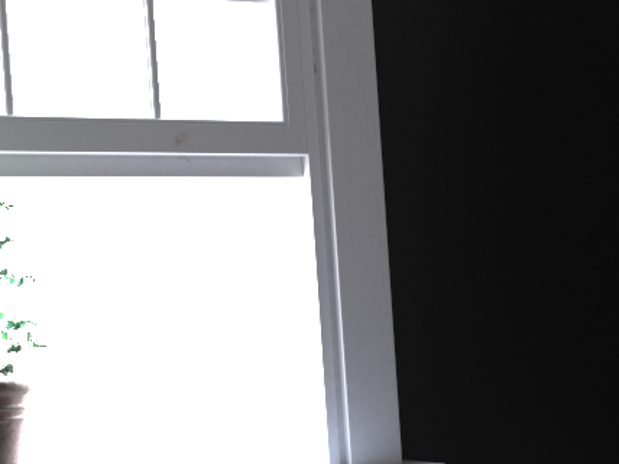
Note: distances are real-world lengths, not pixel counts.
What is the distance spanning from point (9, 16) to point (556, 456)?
2279mm

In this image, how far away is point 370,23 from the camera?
164 inches

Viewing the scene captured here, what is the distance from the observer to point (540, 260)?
14.6 ft

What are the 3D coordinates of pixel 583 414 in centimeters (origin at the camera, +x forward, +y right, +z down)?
(445, 97, 64)

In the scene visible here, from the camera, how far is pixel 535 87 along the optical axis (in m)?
4.53

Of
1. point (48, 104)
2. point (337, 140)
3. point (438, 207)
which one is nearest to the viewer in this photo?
point (48, 104)

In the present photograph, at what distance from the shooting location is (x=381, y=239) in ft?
13.4

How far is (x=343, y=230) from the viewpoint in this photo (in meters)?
4.04

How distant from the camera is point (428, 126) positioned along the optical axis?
4354mm

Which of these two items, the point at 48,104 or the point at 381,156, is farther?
the point at 381,156

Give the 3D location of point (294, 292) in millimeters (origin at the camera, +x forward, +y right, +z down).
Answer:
(4440, -52, 210)

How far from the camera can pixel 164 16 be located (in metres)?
3.97

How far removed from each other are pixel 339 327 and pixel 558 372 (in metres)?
0.91

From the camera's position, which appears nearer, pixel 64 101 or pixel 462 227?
pixel 64 101

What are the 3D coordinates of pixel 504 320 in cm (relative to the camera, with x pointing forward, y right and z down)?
(438, 67, 30)

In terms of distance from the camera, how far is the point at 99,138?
12.5 ft

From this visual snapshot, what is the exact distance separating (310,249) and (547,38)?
1.22 metres

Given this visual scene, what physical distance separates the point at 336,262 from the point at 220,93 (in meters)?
0.62

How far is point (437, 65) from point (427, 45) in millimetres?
74

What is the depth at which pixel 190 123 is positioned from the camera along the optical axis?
393 cm

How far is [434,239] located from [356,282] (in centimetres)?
41

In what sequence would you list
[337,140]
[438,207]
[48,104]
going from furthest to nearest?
1. [438,207]
2. [337,140]
3. [48,104]

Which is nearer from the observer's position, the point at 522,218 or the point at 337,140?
the point at 337,140
